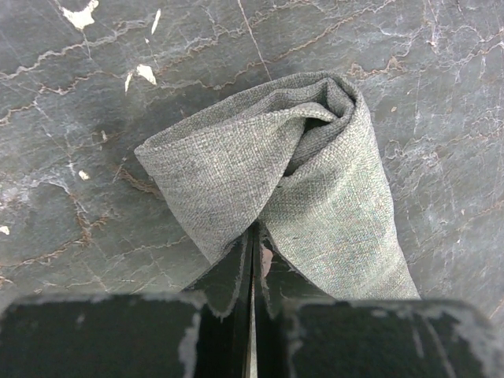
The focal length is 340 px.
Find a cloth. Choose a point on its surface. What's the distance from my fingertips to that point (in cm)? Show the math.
Where the fingertips would meet: at (253, 232), depth ≈ 14.9 cm
Cloth: at (269, 159), depth ≈ 12.3 cm
Forward = object depth − fingertip depth = 12.3 − 14.9 = -2.6 cm
Right of the fingertips ≈ 0.6 cm
Down from the fingertips ≈ -3.0 cm
Straight-line distance = √(forward² + right² + down²) = √((-2.6)² + 0.6² + (-3.0)²) = 4.0 cm
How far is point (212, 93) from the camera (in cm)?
13.1
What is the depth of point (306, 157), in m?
0.131
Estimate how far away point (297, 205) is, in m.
0.138
